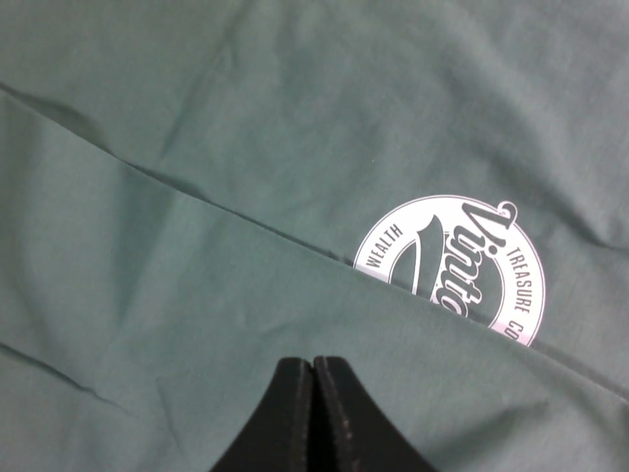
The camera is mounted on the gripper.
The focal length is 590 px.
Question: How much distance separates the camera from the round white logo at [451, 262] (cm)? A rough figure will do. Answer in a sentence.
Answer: From the viewpoint of this photo, the round white logo at [451, 262] is 26cm away.

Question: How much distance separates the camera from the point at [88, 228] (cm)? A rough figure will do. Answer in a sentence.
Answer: From the viewpoint of this photo, the point at [88, 228] is 28cm away.

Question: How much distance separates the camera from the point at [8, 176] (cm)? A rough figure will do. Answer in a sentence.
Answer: From the viewpoint of this photo, the point at [8, 176] is 29cm away.

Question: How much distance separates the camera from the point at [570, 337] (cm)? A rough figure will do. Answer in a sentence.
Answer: From the viewpoint of this photo, the point at [570, 337] is 25cm away.

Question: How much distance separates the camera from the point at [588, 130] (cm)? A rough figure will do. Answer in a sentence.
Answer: From the viewpoint of this photo, the point at [588, 130] is 26cm away.

